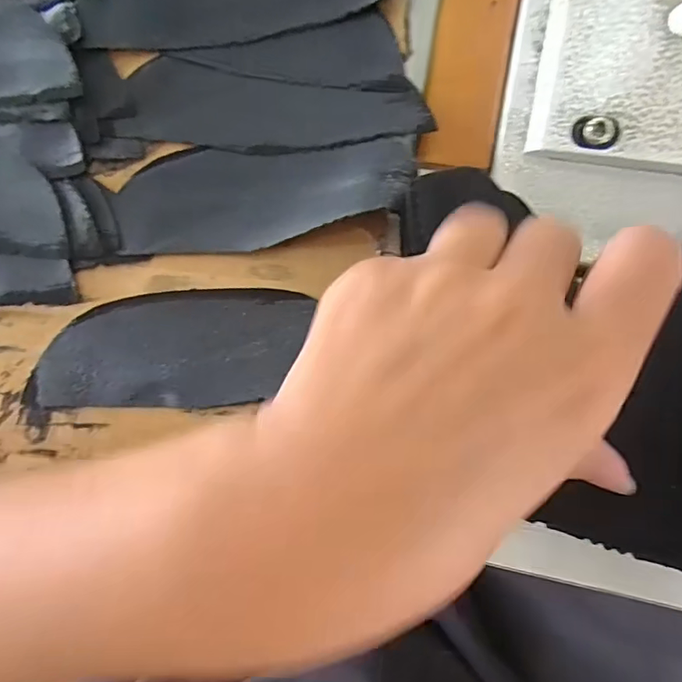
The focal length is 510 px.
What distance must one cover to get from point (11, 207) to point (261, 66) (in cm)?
12.3

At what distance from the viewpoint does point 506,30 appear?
207 mm

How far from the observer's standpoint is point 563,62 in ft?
0.63

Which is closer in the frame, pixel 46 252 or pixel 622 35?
pixel 622 35

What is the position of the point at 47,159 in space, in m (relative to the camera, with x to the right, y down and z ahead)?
(-0.125, -0.077, 0.230)

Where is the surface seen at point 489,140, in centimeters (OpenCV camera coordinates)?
(6.1, -8.1, 20.8)

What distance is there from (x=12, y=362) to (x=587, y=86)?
253 millimetres

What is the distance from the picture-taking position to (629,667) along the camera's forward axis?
289 millimetres

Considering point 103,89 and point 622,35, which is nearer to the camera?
point 622,35

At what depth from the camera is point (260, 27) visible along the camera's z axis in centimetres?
22.7

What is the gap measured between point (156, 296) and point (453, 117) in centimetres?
14.3

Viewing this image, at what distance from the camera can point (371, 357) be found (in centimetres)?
10.7

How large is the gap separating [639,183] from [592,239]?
0.087ft

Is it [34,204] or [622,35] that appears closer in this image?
[622,35]

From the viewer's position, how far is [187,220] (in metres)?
0.22

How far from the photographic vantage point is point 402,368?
0.10 metres

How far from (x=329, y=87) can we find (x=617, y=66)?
11.1cm

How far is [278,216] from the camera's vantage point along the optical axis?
0.21 meters

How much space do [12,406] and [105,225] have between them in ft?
0.28

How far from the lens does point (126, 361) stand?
8.29 inches

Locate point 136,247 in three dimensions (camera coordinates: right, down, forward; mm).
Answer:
(-84, -38, 220)
